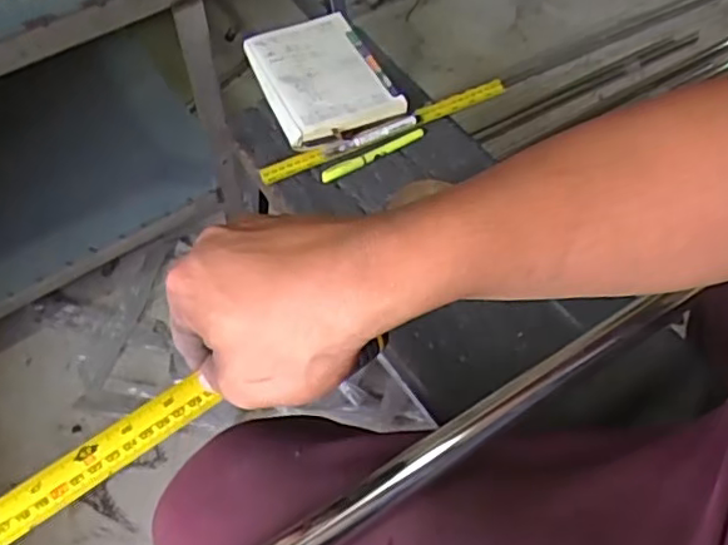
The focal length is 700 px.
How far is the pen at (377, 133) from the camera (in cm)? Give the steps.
Edges: (328, 152), (417, 119)
Physical size across the line of sight ≈ 11.7 cm
Size in the image = √((417 - 328)² + (152 - 119)²) = 95 px
Distance = focal length × physical size / size in the image = 700 × 11.7 / 95 = 86.2 cm
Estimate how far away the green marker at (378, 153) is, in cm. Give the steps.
Edges: (320, 179), (424, 130)
Physical size across the line of sight ≈ 14.0 cm
Size in the image = √((424 - 320)² + (179 - 130)²) = 115 px
Distance = focal length × physical size / size in the image = 700 × 14.0 / 115 = 85.2 cm
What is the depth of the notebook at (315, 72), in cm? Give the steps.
Edges: (268, 105), (379, 66)
Physical size across the line of sight ≈ 15.4 cm
Size in the image = √((379 - 268)² + (105 - 66)²) = 118 px
Distance = focal length × physical size / size in the image = 700 × 15.4 / 118 = 91.4 cm
